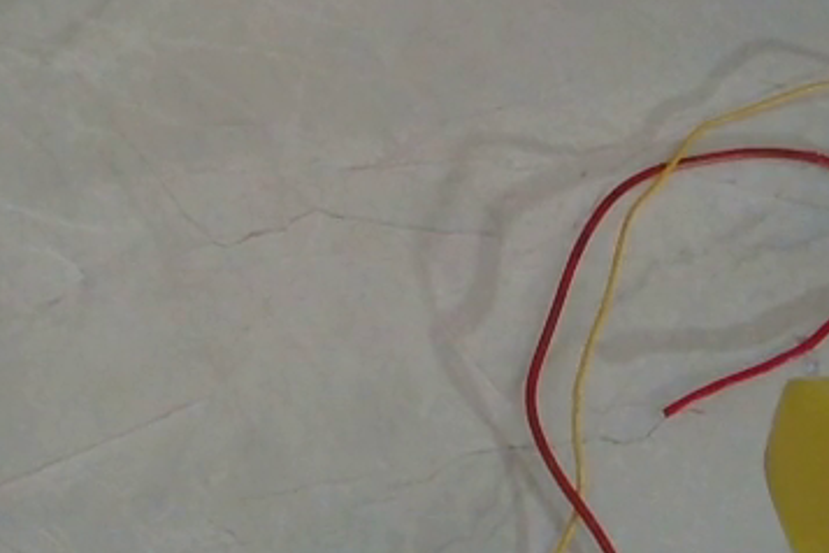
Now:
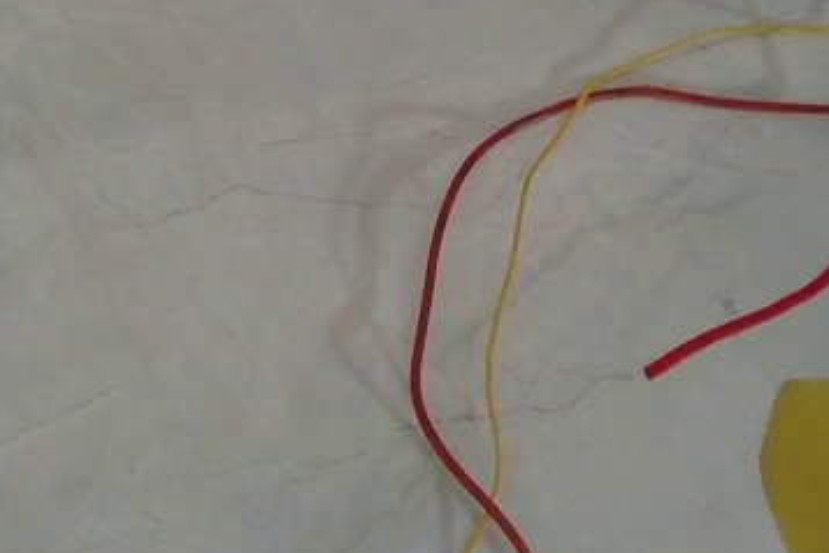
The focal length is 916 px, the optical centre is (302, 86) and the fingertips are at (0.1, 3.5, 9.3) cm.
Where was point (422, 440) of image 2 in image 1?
[496, 467]
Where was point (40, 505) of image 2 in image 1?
[118, 513]
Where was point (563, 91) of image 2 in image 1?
[641, 127]
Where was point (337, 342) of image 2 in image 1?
[411, 366]
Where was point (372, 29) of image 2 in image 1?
[449, 60]
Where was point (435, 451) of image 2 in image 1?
[509, 478]
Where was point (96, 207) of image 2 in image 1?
[178, 225]
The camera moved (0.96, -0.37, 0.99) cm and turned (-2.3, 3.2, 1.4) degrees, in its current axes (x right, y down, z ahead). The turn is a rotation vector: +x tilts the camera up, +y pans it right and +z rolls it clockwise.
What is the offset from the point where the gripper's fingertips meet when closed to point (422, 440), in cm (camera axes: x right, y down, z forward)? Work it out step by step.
Match in image 1: (496, 467)
Lens distortion: small
With the camera's turn undone = (496, 467) rotated by (2.3, -3.2, -1.4) degrees = (449, 417)
Parallax in x = 449 - 422 = 27 px
Pixels from centre = 449 - 302 = 147 px
Depth = (focal length * move right - pixels from centre * move ahead) / parallax = (916 * 0.96 - 147 * 0.99) / 27 = (879.36 - 145.53) / 27 = 733.83 / 27 = 27.2 cm
Right of the camera = (x - centre x) * depth / focal length = (422 - 302) * 27.2 / 916 = 3.6 cm
Down from the camera = (y - centre y) * depth / focal length = (440 - 86) * 27.2 / 916 = 10.5 cm
From the fingertips = (right, down, depth) - fingertips = (3.6, 10.5, 27.2) - (0.1, 3.5, 9.3) = (3.5, 7.0, 17.9) cm
Between the fingers? no
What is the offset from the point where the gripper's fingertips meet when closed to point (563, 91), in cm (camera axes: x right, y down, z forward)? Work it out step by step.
Match in image 1: (641, 127)
Lens distortion: small, but the point shifts too little to triangulate reliably
Depth ~ 31.1 cm
Right of the camera = (x - centre x) * depth / focal length = (563 - 302) * 31.1 / 916 = 8.9 cm
Down from the camera = (y - centre y) * depth / focal length = (91 - 86) * 31.1 / 916 = 0.2 cm
From the fingertips = (right, down, depth) - fingertips = (8.9, 0.2, 31.1) - (0.1, 3.5, 9.3) = (8.8, -3.3, 21.8) cm
Between the fingers? no
